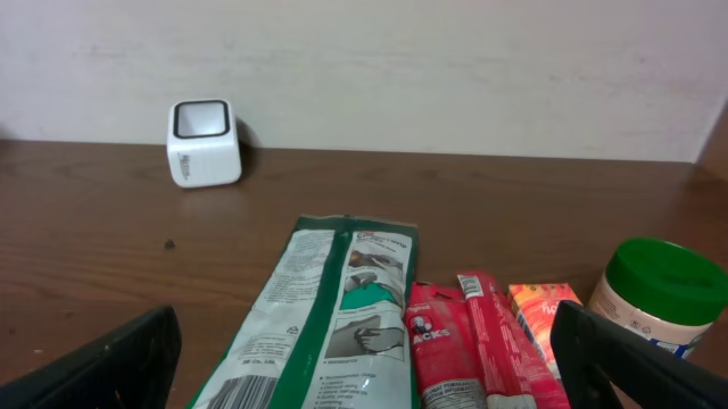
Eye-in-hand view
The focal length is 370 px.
For alignment with the green-and-white packet at (330, 318), what lateral step should the arm take (cm)? Count right as positive.
-2.3
Q: fingertip offset to the red snack packet at (466, 340) in gripper frame (cm)? Use signs: + is right and down and forward.
(7.5, 12.6, 12.5)
How far ahead of your fingertips is the green-lidded jar at (659, 297), counting only the way the gripper faces (cm)?
12.3
Please say whether the small orange box at (544, 312) lies to the right of the robot's hand. True or false?
True
How much do the fingers need to go left or right to get in line with the green-lidded jar at (659, 297) (cm)? Positive means right.
19.6
Forward distance along the tool axis, fingertips to the green-and-white packet at (330, 318) (cm)?
13.5
